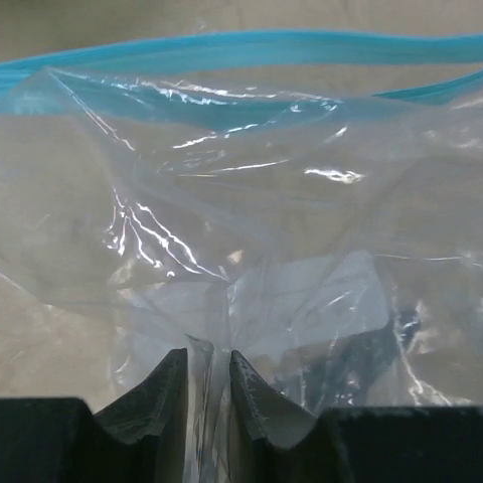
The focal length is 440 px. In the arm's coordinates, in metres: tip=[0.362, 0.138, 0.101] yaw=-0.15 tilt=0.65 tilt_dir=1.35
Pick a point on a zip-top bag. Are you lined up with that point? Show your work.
Zip-top bag: at (283, 253)
Going straight down, the gripper lands at: (197, 302)
Error right in the picture ≈ 0.046 m
Error up in the picture ≈ 0.025 m
Picture right, in the arm's axes = (cos(yaw), sin(yaw)) = (cos(-0.15), sin(-0.15)) = (0.989, -0.149)
Picture up, in the arm's axes = (-sin(yaw), cos(yaw)) = (0.149, 0.989)
Move = error right × picture right + error up × picture up = 0.046 × (0.989, -0.149) + 0.025 × (0.149, 0.989) = (0.049, 0.018) m
New position = tip + move = (0.362, 0.138) + (0.049, 0.018) = (0.411, 0.156) m
Length of the move = √(0.049² + 0.018²) = 0.052 m
Lined up (within 0.02 m)? 0.052 ≥ 0.02, so no
